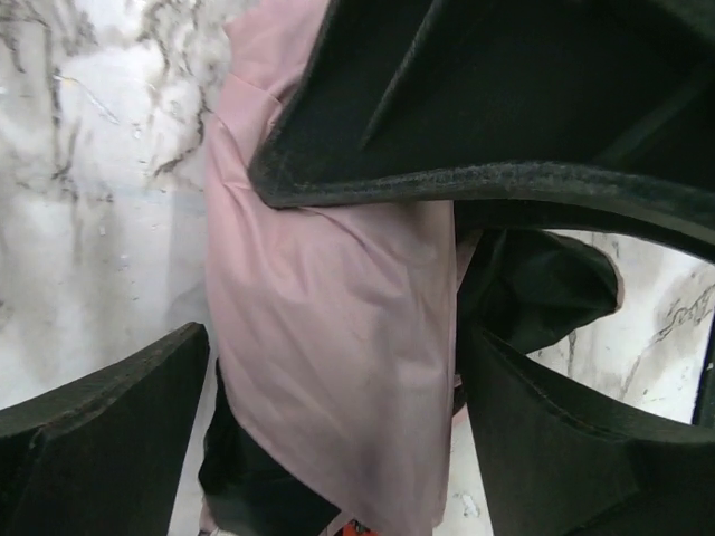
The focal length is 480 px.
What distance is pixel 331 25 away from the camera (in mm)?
98

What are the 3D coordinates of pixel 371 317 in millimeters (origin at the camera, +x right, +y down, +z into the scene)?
(3, 11, 110)

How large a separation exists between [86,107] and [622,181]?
0.144m

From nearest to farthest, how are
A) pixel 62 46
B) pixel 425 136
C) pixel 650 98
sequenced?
pixel 650 98 < pixel 425 136 < pixel 62 46

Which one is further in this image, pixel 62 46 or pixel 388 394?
pixel 62 46

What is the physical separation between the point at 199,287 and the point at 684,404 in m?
0.225

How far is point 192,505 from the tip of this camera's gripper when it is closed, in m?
0.079

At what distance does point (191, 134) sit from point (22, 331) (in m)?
0.078

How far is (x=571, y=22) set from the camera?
0.242ft

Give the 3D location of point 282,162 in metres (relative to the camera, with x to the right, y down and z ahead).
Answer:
(-0.018, -0.025, 0.115)

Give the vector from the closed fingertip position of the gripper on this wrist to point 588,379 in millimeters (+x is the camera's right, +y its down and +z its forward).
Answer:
(107, 28, 59)

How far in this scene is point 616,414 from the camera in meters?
0.079

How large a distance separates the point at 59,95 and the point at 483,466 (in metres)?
0.158

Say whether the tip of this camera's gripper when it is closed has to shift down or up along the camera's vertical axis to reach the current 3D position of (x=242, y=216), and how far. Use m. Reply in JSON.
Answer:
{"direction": "up", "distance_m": 0.033}

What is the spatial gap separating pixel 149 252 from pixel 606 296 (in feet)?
0.465

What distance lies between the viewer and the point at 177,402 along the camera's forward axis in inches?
4.85

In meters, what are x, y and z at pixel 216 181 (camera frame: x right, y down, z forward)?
(-0.037, -0.023, 0.126)

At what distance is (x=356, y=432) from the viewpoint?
113 mm

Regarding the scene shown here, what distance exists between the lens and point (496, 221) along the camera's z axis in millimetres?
125

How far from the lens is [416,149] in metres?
0.092

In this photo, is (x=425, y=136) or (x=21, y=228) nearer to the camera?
(x=425, y=136)

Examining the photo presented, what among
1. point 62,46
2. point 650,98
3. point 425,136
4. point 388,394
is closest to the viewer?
point 650,98

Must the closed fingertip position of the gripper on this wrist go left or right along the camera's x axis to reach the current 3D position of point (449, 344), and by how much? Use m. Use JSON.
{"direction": "right", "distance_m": 0.030}

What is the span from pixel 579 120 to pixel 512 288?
0.075m

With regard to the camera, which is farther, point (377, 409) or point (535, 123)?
point (377, 409)

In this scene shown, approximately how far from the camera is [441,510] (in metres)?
0.123

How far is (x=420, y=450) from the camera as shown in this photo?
0.374ft
